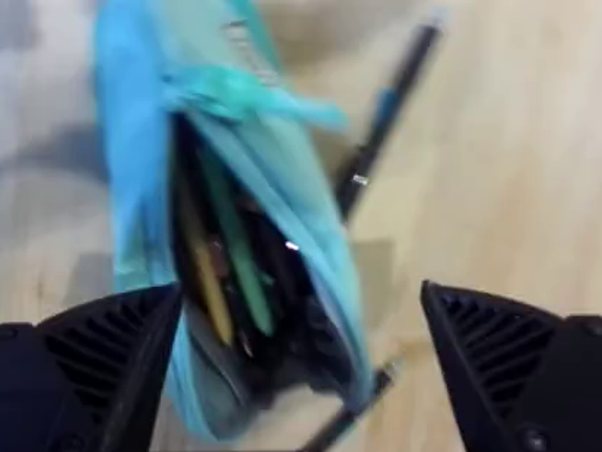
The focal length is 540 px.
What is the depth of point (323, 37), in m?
0.288
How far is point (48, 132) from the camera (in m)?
0.272
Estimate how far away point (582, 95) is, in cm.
33.3
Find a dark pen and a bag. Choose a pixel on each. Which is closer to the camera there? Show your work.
Dark pen: pixel (352, 176), depth ≈ 30.7 cm
Bag: pixel (203, 116), depth ≈ 20.0 cm
Comparison: 20.0 < 30.7
Answer: bag
